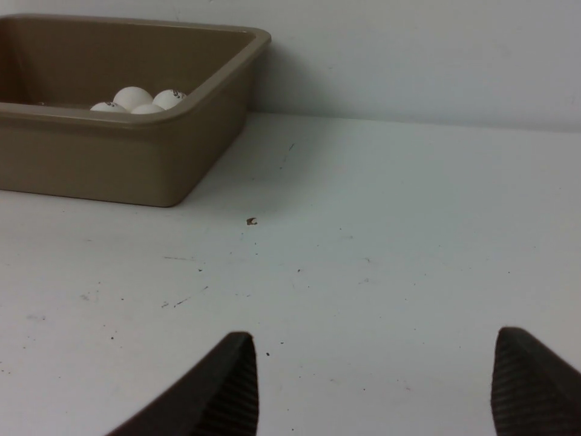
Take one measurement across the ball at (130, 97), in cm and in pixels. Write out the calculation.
True size: about 3.0 cm
Edges: (117, 103), (146, 91)
Apparent size = sqrt((146 - 117)^2 + (103 - 91)^2) = 31 px
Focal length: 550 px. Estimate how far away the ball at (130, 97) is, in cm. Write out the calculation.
Depth = focal length * true size / apparent size = 550 * 3.0 / 31 = 53.2 cm
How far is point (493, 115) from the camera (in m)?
0.583
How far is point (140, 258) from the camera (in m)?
0.391
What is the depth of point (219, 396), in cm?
9.0
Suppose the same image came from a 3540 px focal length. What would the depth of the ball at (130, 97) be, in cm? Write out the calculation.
Depth = focal length * true size / apparent size = 3540 * 3.0 / 31 = 342.6 cm
